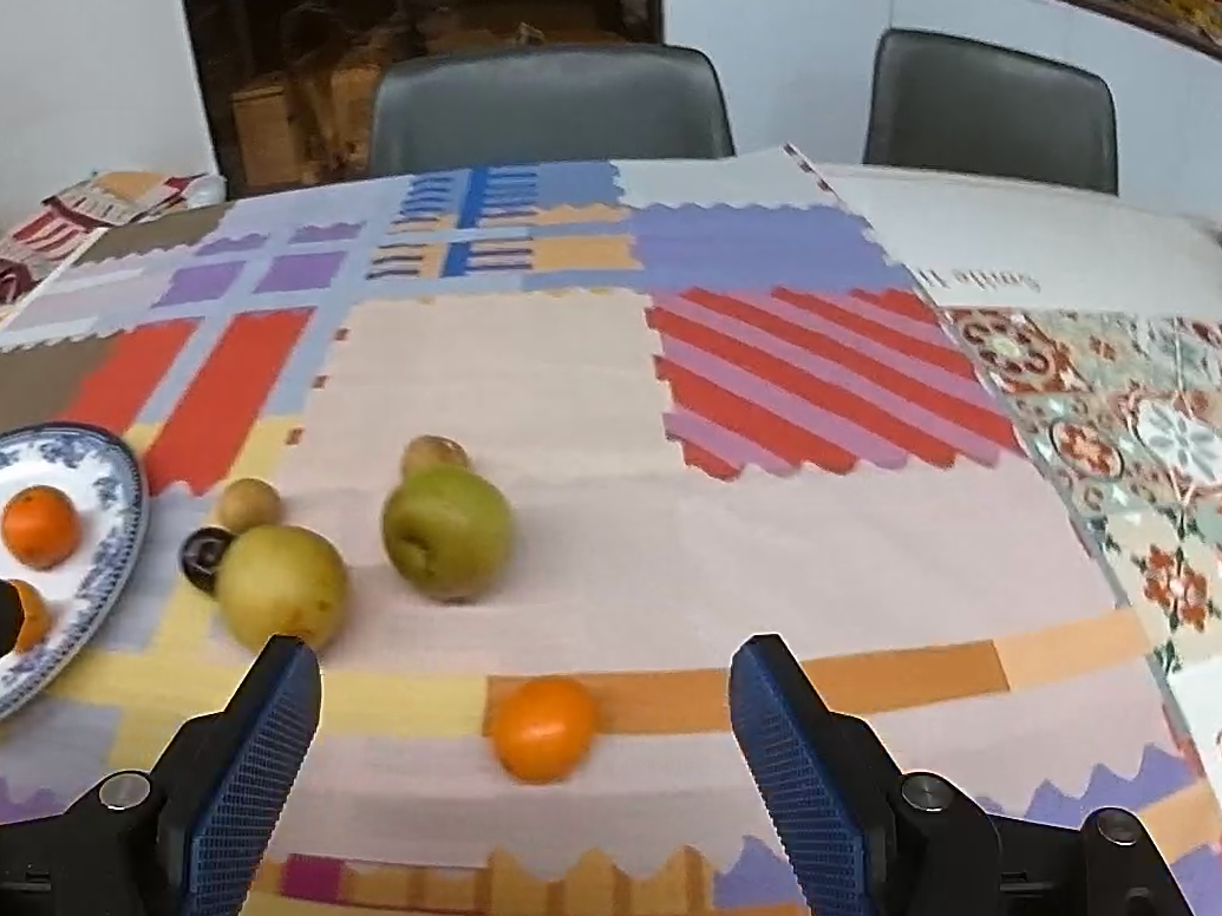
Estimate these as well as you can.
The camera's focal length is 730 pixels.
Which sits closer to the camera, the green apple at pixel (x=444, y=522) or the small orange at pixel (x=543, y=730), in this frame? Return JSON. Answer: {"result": "small orange"}
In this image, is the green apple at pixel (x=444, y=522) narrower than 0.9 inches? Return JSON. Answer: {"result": false}
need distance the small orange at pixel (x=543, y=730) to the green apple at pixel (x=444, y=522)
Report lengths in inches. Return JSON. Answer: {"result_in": 3.2}
